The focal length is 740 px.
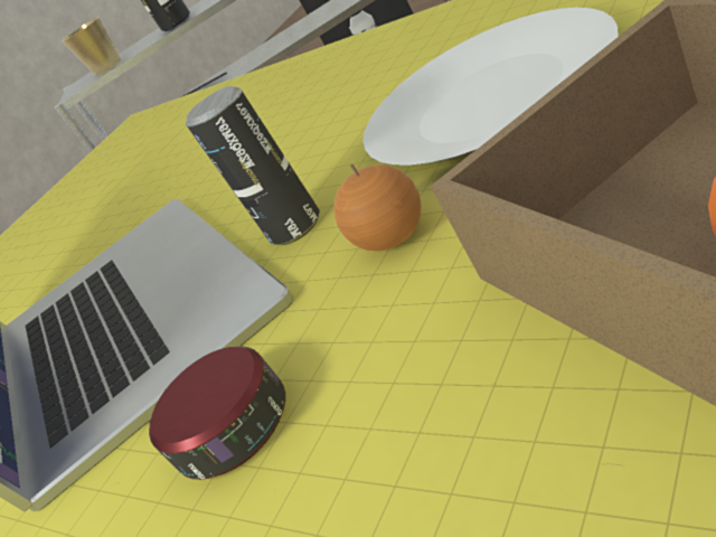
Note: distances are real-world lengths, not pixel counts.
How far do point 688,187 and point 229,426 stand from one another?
0.990 ft

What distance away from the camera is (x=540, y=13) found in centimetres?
70.2

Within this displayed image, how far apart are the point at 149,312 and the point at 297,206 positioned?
0.530 ft

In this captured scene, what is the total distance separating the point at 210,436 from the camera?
426 mm

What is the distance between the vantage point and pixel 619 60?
0.452 metres

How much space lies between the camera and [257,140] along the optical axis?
59.1 cm

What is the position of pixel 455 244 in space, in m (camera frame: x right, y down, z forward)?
(0.068, -0.017, 0.511)

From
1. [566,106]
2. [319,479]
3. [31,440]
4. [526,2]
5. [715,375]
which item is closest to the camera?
[715,375]

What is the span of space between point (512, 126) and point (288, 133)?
0.466 meters

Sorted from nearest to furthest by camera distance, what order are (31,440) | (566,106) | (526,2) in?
(566,106)
(31,440)
(526,2)

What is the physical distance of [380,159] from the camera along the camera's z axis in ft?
2.069

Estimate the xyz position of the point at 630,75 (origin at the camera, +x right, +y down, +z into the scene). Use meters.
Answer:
(0.170, -0.120, 0.459)

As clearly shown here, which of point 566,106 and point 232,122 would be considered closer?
point 566,106

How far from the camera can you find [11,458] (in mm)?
539

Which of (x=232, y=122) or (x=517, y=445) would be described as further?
(x=232, y=122)

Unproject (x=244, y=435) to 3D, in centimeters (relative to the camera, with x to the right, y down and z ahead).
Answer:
(-6.7, 9.9, 43.4)

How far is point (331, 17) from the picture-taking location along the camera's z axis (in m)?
1.524

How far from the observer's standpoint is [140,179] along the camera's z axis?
1022mm

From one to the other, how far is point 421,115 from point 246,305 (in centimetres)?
26.2

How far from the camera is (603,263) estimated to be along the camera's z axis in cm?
31.5

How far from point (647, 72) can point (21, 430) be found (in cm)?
53.7

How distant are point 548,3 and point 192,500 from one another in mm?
605
